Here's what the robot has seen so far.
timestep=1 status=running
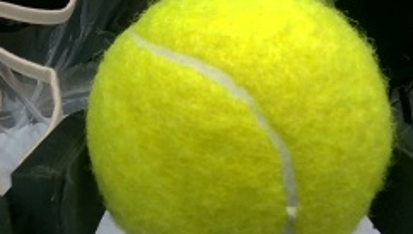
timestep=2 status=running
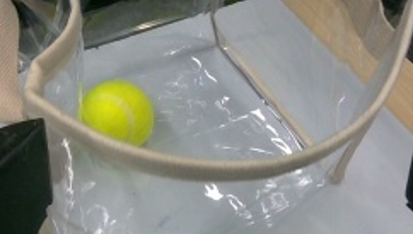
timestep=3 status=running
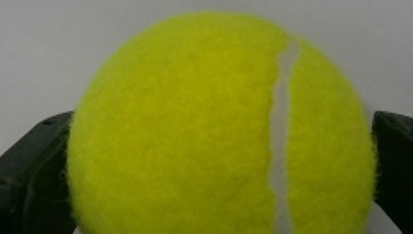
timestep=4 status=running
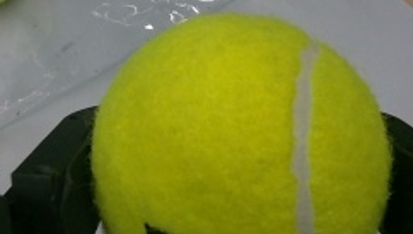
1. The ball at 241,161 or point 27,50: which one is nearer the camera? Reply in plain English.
The ball at 241,161 is the nearer one.
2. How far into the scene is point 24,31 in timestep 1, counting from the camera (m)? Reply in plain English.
Close to 0.269 m.
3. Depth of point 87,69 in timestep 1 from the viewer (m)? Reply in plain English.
0.368 m, roughly.
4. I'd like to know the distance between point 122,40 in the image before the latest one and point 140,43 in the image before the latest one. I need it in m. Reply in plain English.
They're about 0.076 m apart.
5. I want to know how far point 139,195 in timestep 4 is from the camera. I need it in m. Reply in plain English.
Maybe 0.064 m.
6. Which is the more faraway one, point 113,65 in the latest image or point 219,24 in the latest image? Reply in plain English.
Point 113,65 in the latest image, it's more distant.
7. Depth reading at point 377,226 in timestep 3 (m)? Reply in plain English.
It's about 0.113 m away.
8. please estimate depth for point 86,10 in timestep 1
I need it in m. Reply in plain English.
0.306 m or so.
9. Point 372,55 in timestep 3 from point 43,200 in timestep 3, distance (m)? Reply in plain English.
About 0.115 m.
